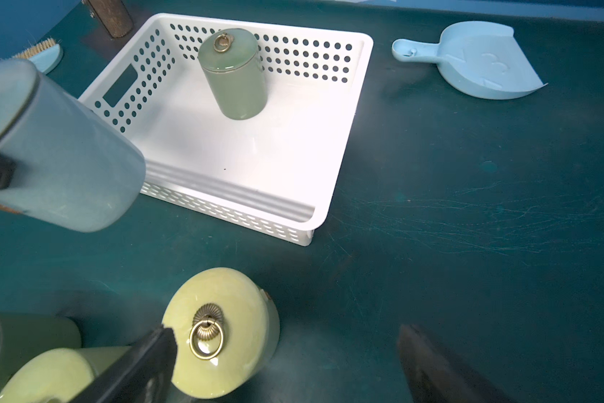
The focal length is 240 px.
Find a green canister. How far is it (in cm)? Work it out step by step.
Pixel: (236, 78)
Endpoints: (209, 85), (260, 63)
Apparent size = sqrt((260 - 209)**2 + (85 - 63)**2) = 56 px
True size ~ 7.4 cm
Distance from the camera = focal length * true size / apparent size = 240 * 7.4 / 56 = 31.7 cm
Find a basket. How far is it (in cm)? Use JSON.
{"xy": [236, 214], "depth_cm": 26.4}
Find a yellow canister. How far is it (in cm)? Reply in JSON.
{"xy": [221, 330], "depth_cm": 17.1}
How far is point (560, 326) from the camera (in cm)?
23.3
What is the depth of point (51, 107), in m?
0.14
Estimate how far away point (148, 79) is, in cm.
38.5
